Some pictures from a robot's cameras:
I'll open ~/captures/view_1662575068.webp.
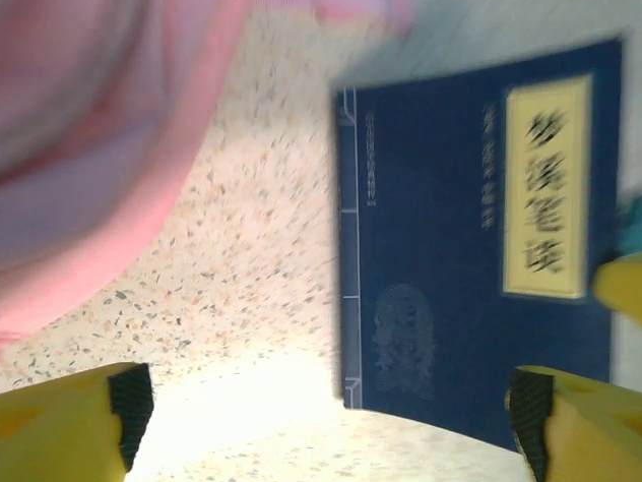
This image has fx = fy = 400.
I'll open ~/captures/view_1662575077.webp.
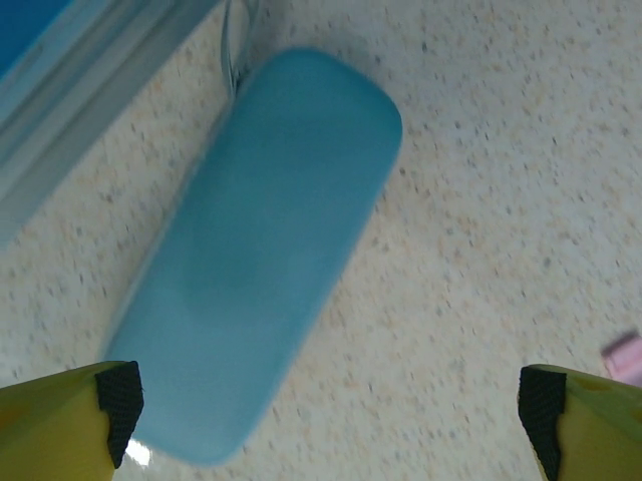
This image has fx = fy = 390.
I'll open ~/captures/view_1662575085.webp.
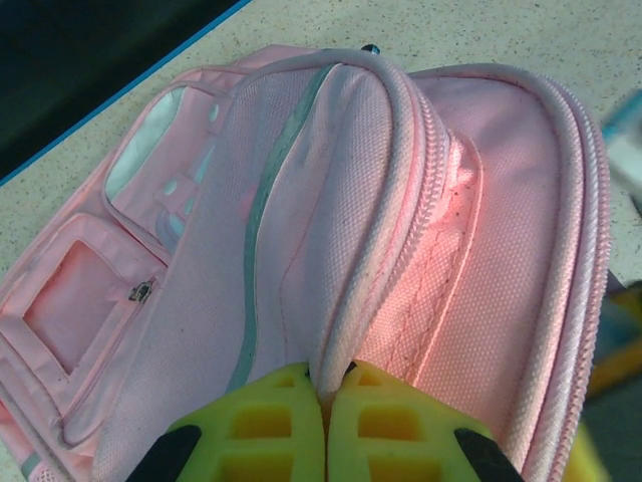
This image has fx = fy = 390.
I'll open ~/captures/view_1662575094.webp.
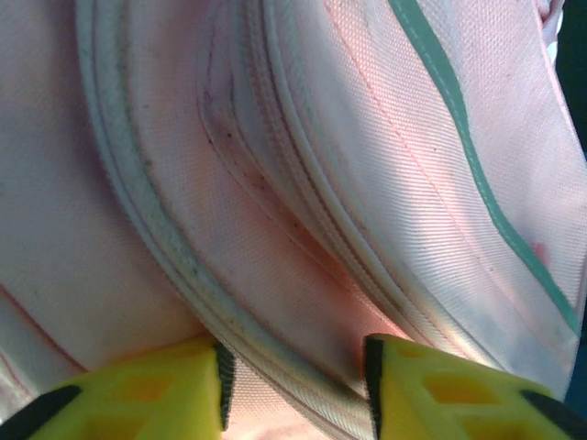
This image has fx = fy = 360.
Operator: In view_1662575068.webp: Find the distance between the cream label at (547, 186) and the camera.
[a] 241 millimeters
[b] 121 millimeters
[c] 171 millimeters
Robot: c
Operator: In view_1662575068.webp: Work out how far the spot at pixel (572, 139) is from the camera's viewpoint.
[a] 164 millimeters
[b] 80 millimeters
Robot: a
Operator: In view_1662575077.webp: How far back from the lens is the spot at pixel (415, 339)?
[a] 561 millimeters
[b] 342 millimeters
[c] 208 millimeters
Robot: c
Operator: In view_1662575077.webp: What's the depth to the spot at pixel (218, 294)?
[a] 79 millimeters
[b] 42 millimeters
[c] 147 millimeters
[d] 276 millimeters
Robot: c
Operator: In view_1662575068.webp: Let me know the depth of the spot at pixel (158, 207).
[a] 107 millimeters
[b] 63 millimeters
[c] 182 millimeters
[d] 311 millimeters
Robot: c
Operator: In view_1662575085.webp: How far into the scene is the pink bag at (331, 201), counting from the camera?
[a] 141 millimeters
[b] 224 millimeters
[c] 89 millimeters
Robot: c
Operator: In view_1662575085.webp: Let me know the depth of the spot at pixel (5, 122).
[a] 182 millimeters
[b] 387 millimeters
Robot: b
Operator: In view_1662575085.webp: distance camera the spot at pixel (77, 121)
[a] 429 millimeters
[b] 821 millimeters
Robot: a
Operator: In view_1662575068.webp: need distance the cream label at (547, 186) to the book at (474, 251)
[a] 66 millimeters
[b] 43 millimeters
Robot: b
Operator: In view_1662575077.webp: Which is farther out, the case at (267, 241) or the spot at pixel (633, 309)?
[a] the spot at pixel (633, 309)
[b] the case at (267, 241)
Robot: a
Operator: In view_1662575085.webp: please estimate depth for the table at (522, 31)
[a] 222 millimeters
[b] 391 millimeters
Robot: b
